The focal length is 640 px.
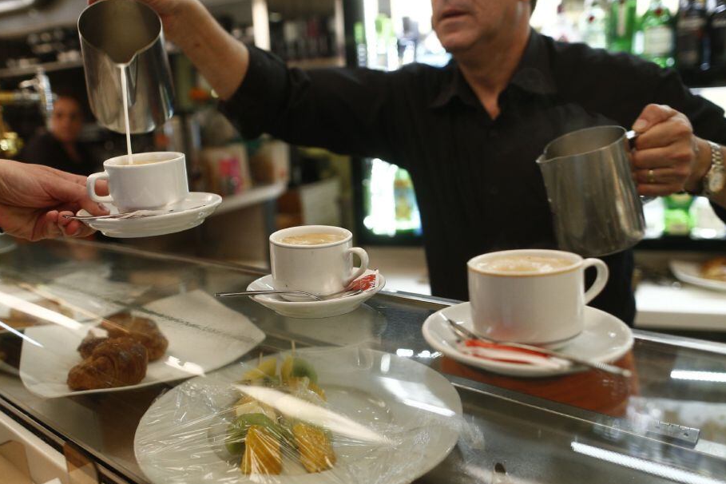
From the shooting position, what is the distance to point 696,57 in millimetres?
2331

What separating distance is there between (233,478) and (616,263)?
43.5 inches

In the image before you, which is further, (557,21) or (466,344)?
(557,21)

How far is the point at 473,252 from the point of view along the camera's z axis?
5.08 ft

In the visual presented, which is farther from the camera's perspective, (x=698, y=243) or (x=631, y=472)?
(x=698, y=243)

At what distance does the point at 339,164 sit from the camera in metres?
3.26

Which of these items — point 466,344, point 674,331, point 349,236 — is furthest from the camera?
point 674,331

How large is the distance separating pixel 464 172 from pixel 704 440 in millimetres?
1074

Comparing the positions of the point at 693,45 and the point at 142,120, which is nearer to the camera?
the point at 142,120

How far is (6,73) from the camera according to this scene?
4557 mm

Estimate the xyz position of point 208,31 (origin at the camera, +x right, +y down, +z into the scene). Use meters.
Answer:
(-0.33, -0.45, 1.38)

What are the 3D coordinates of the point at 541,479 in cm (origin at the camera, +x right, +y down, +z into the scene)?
(17, 23, 61)

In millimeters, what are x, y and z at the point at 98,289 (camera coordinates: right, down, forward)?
(-480, 86, 1151)

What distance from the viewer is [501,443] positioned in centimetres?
66

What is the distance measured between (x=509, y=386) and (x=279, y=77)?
1.14 meters

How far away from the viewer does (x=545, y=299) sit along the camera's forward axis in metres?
0.54

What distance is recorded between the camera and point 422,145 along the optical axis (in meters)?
1.71

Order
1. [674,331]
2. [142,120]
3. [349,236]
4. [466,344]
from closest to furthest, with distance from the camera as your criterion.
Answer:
1. [466,344]
2. [349,236]
3. [142,120]
4. [674,331]

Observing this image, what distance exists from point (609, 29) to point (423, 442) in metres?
2.27

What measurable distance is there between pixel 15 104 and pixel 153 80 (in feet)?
3.12

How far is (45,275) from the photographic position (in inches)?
49.7

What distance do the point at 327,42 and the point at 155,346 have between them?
2489 mm

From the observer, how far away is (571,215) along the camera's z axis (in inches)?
34.4
